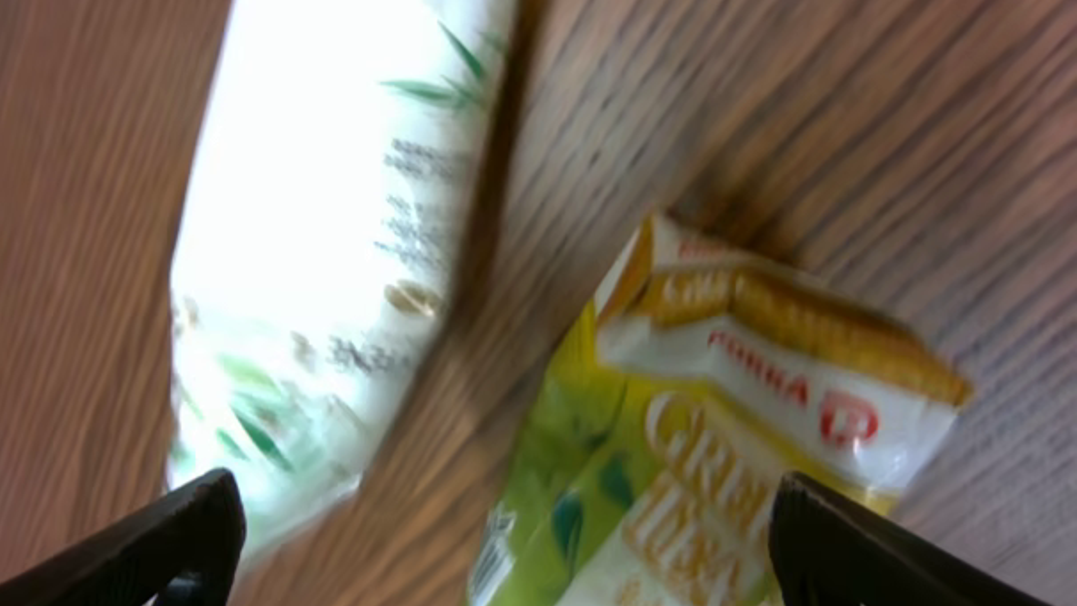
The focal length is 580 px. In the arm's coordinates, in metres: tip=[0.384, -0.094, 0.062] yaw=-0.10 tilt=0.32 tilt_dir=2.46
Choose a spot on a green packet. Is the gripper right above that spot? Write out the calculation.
Green packet: pixel (731, 381)
Spot straight below the gripper: (568, 365)
Error right in the picture: about 0.037 m
Error up in the picture: about 0.015 m (as if seen from straight overhead; perspective puts the point's pixel below the landing spot)
Picture right, in the arm's axes = (cos(yaw), sin(yaw)) = (cos(-0.10), sin(-0.10)) = (0.995, -0.100)
Picture up, in the arm's axes = (-sin(yaw), cos(yaw)) = (0.100, 0.995)
Move = error right * picture right + error up * picture up = 0.037 * (0.995, -0.100) + 0.015 * (0.100, 0.995) = (0.038, 0.011) m
Target = tip + move = (0.384, -0.094) + (0.038, 0.011) = (0.422, -0.083) m
Length of the move = sqrt(0.038^2 + 0.011^2) = 0.040 m
Lined up (within 0.02 m)? 0.040 >= 0.02, so no
